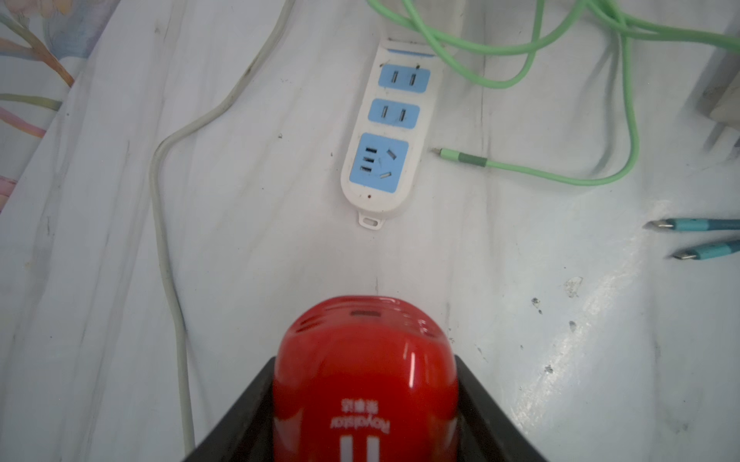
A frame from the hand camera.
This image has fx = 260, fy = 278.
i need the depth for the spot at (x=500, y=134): Approximately 184 millimetres.
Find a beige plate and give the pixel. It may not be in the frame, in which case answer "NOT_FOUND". NOT_FOUND
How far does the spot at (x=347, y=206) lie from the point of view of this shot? Approximately 206 millimetres.
